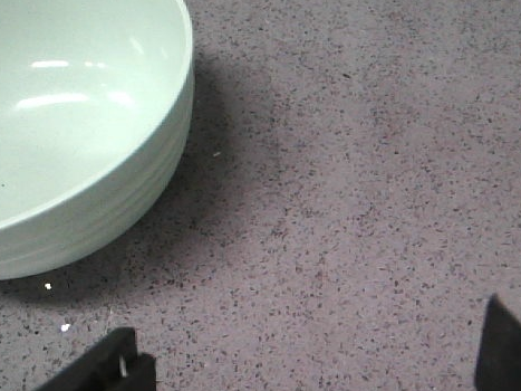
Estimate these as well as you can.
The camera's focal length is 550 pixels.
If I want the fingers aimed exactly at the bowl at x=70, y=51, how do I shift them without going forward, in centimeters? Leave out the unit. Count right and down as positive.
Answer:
-14.6, -4.4
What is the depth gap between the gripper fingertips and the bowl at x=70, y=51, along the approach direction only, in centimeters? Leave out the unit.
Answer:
25.3
